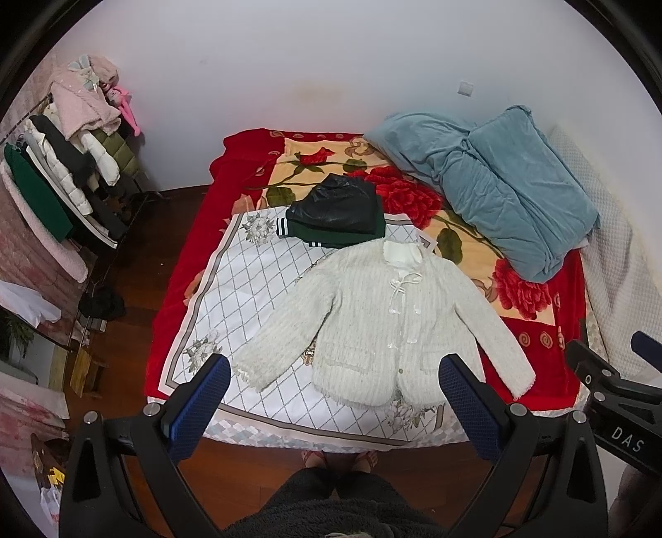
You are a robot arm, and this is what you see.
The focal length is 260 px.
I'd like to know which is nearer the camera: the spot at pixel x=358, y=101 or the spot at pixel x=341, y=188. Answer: the spot at pixel x=341, y=188
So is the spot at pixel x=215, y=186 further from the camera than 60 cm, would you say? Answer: yes
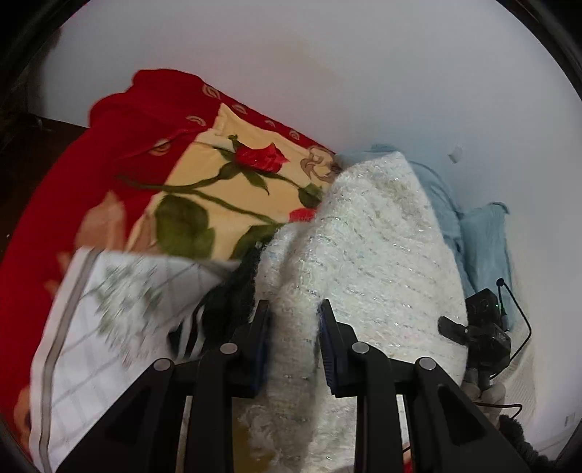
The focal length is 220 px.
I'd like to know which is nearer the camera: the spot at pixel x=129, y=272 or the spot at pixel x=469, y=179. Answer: the spot at pixel x=129, y=272
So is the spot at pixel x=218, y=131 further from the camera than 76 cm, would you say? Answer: no
